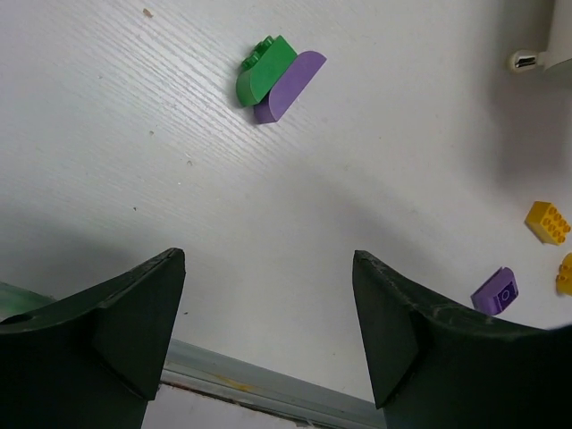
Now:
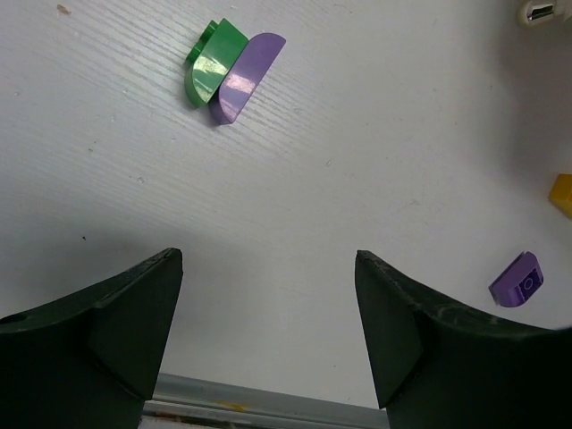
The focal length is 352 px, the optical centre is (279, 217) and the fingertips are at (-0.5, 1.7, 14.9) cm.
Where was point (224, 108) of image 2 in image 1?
[272, 111]
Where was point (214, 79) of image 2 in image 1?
[266, 84]
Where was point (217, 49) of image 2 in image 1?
[271, 60]
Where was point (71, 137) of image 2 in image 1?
[137, 119]
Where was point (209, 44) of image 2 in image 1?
[265, 54]
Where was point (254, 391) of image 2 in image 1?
[258, 370]
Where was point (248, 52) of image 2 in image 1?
[296, 65]
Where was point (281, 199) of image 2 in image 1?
[303, 195]
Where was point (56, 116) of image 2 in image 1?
[128, 100]
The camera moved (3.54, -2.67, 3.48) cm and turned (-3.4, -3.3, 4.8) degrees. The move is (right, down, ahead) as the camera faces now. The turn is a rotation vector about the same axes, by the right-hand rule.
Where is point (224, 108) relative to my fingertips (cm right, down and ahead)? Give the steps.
Match in image 1: (272, 111)
Lens distortion: small
Without the rotation = (272, 111) rotated by (3.4, 3.3, -4.8) degrees = (282, 88)
Parallax in x = 282 − 224 = 58 px
Pixels from centre = 282 − 279 = 3 px
Depth = (focal length × move right − pixels from centre × move ahead) / parallax = (352 × 3.54 − 3 × 3.48) / 58 = (1246.08 − 10.44) / 58 = 1235.64 / 58 = 21.3 cm
Right of the camera = (x − centre x) × depth / focal length = (224 − 279) × 21.3 / 352 = -3.3 cm
Down from the camera = (y − centre y) × depth / focal length = (108 − 217) × 21.3 / 352 = -6.6 cm
Offset = (right, down, depth) − fingertips = (-3.3, -6.6, 21.3) − (-0.5, 1.7, 14.9) = (-2.8, -8.3, 6.4) cm
Between the fingers? no
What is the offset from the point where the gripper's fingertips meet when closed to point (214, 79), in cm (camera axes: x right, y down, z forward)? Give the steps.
Match in image 1: (266, 84)
Lens distortion: small
Without the rotation = (266, 84) rotated by (3.4, 3.3, -4.8) degrees = (274, 61)
Parallax in x = 274 − 214 = 60 px
Pixels from centre = 274 − 279 = -5 px
Depth = (focal length × move right − pixels from centre × move ahead) / parallax = (352 × 3.54 − (-5) × 3.48) / 60 = (1246.08 − (-17.4)) / 60 = 1263.48 / 60 = 21.1 cm
Right of the camera = (x − centre x) × depth / focal length = (214 − 279) × 21.1 / 352 = -3.9 cm
Down from the camera = (y − centre y) × depth / focal length = (79 − 217) × 21.1 / 352 = -8.3 cm
Offset = (right, down, depth) − fingertips = (-3.9, -8.3, 21.1) − (-0.5, 1.7, 14.9) = (-3.4, -10.0, 6.2) cm
Between the fingers? no
